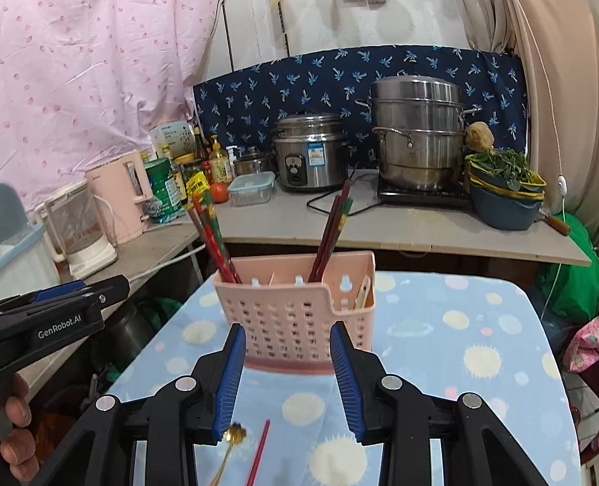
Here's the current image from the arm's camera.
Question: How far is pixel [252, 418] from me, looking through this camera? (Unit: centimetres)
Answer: From where the picture was taken, pixel [252, 418] is about 28.4 centimetres away.

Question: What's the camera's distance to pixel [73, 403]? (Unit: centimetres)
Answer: The z-distance from the camera to pixel [73, 403] is 46.4 centimetres.

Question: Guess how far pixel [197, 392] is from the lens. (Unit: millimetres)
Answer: Pixel [197, 392] appears at a camera distance of 70 millimetres.

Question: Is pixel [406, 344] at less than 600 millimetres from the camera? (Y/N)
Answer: Y

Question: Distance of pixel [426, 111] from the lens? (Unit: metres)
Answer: From where the picture was taken, pixel [426, 111] is about 0.602 metres away.

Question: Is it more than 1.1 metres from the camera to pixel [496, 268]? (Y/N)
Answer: N

